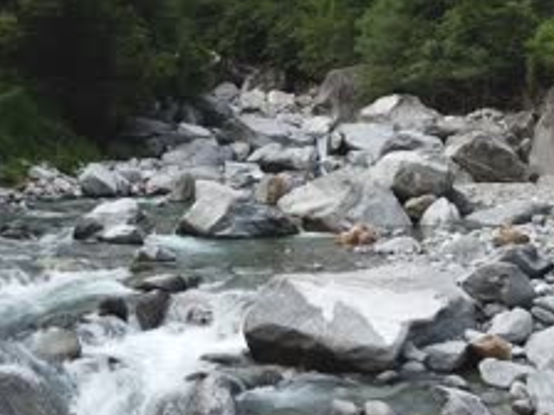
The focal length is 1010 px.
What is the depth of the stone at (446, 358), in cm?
899.2
